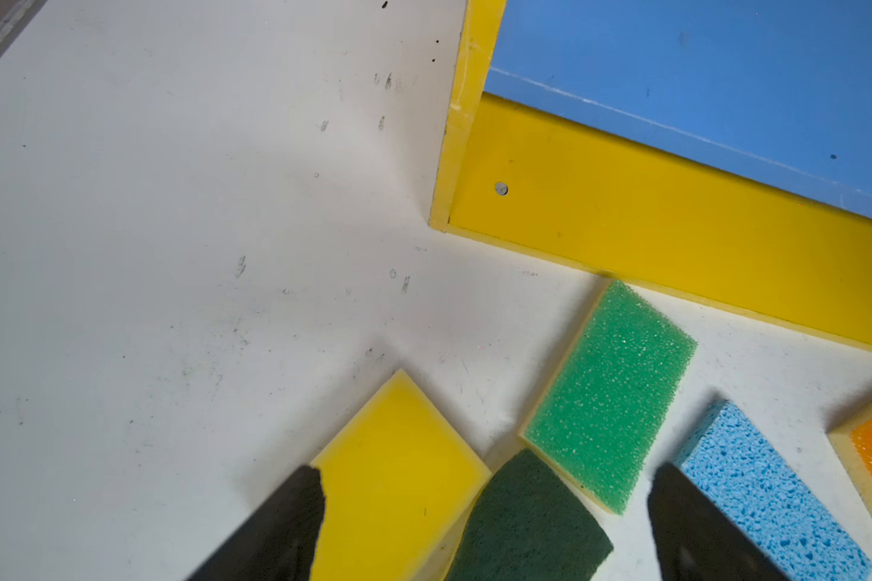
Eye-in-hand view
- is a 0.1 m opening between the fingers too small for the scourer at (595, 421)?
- no
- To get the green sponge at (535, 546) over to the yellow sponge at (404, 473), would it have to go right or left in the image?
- left
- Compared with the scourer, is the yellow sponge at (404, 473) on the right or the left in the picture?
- left
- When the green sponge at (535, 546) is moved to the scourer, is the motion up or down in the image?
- up
